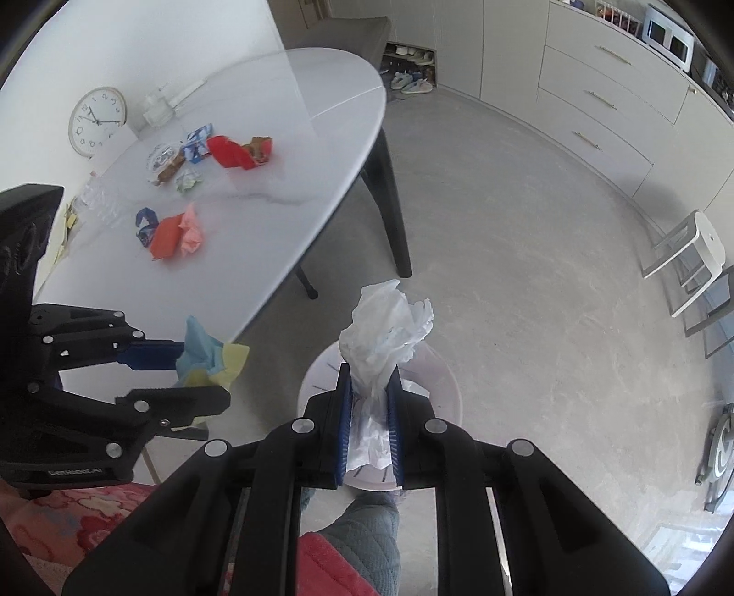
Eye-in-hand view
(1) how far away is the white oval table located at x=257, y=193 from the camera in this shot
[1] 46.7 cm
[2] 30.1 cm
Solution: [2]
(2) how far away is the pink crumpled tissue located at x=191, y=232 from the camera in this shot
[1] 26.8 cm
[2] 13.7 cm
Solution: [1]
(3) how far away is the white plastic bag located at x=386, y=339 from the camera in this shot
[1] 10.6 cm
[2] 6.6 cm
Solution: [1]
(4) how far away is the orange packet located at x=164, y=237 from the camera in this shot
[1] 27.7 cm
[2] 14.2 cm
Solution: [1]
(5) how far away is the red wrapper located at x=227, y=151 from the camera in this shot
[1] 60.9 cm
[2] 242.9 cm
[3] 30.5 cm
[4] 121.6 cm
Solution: [3]
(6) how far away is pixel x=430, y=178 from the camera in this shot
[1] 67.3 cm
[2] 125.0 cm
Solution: [2]
